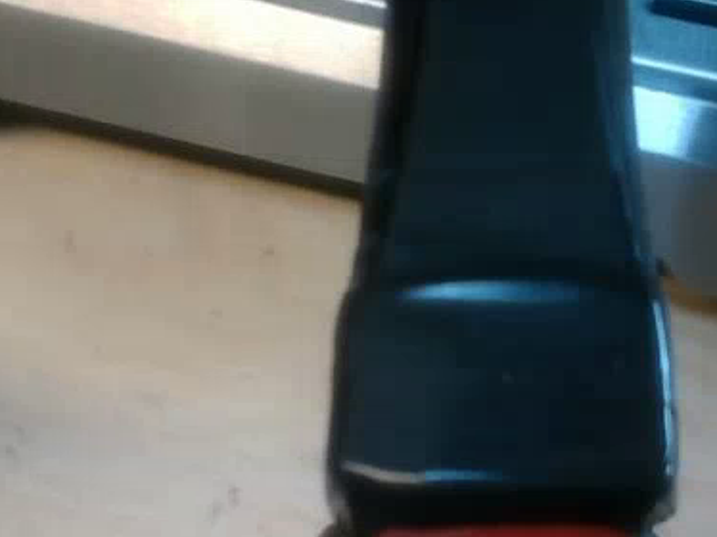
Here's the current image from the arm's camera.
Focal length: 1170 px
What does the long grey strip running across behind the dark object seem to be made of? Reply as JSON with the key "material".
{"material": "metal"}
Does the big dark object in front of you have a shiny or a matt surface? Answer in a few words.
A shiny surface
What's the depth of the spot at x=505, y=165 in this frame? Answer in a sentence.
The camera sees the spot at x=505, y=165 at a depth of 3.9 inches.
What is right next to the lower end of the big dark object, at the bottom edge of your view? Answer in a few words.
Something red
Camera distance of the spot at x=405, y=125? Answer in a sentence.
The spot at x=405, y=125 has a depth from the camera of 4.0 inches.
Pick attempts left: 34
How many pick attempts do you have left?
I have 34 pick attempts left.
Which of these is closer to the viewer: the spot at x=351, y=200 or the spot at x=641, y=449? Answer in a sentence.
Of the spot at x=641, y=449 and the spot at x=351, y=200, the one nearer the lens is the spot at x=641, y=449.
